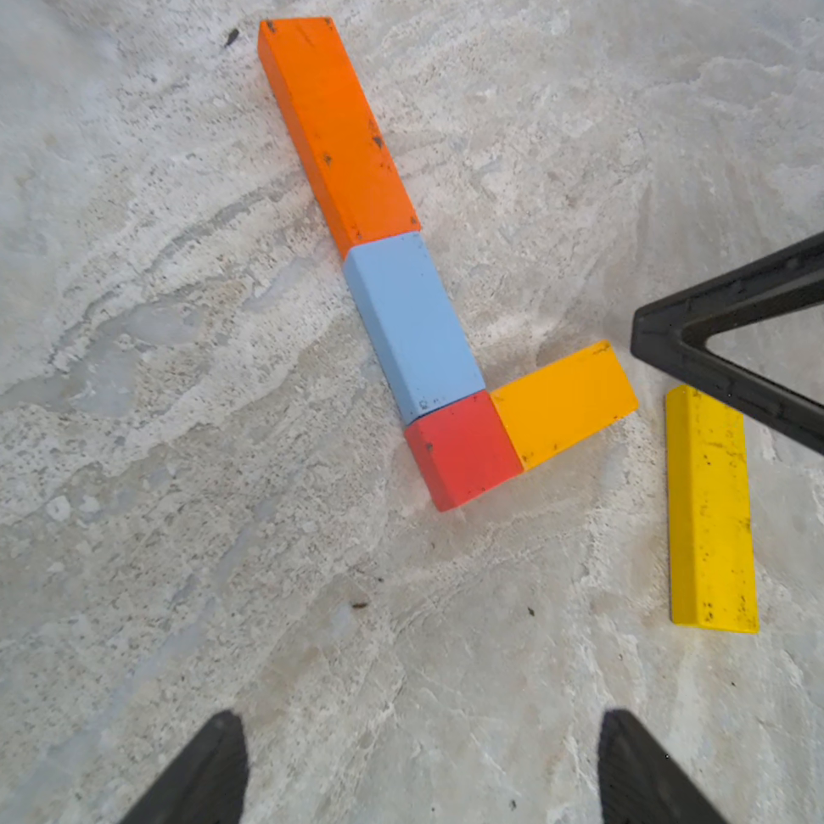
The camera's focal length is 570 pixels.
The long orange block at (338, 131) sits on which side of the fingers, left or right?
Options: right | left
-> left
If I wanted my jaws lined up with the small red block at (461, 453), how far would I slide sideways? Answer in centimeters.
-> right 1.2 cm
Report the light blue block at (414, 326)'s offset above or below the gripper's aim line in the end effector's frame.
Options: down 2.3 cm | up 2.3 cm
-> up 2.3 cm
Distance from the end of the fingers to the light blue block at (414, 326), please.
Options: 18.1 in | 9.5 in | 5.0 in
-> 5.0 in
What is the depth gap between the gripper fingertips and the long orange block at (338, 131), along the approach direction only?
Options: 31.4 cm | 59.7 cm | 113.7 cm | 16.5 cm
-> 16.5 cm
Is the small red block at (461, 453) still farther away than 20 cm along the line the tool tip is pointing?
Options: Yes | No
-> No
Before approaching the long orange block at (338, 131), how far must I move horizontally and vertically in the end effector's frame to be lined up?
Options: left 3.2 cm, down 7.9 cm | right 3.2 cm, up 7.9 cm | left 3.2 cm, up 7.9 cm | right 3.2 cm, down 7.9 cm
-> left 3.2 cm, up 7.9 cm
